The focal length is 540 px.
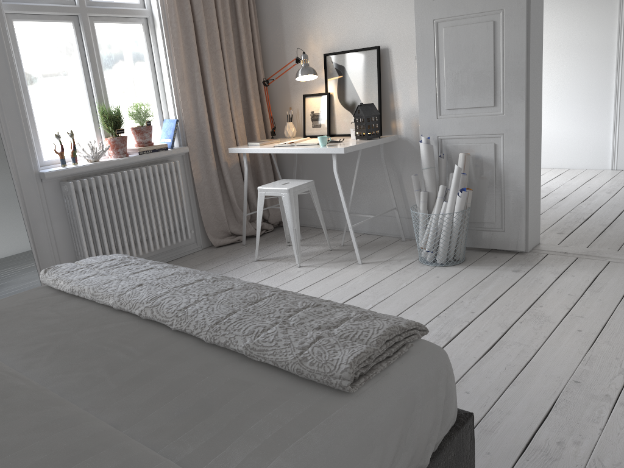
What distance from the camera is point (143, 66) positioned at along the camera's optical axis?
3.92 m

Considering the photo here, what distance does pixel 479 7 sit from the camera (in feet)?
10.5

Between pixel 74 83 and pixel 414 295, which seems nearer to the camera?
pixel 414 295

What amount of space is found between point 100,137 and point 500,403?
3.03 meters

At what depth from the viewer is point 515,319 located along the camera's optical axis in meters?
2.60

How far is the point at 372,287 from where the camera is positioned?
315 cm

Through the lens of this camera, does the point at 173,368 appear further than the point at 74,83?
No

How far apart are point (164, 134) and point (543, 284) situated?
2.78 meters

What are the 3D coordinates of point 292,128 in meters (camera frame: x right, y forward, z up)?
(-0.16, 4.38, 0.84)

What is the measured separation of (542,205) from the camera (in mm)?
4607

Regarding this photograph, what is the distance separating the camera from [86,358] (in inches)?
54.0

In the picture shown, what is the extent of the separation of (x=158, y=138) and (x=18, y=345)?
9.14 feet

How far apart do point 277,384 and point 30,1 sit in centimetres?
317

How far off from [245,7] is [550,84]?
3576 millimetres

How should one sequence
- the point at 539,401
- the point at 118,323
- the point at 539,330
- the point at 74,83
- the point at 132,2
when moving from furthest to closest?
1. the point at 132,2
2. the point at 74,83
3. the point at 539,330
4. the point at 539,401
5. the point at 118,323

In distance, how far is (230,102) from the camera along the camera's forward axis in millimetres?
4239

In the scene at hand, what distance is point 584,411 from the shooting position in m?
1.86

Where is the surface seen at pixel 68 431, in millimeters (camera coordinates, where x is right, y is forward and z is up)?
(-454, 1007, -372)

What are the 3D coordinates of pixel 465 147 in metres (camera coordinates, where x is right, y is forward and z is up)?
(0.98, 3.46, 0.54)

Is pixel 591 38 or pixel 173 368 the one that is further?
pixel 591 38

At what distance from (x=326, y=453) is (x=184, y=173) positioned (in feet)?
11.2

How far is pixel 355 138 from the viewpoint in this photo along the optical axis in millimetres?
3816

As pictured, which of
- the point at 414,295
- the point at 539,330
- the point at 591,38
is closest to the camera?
the point at 539,330
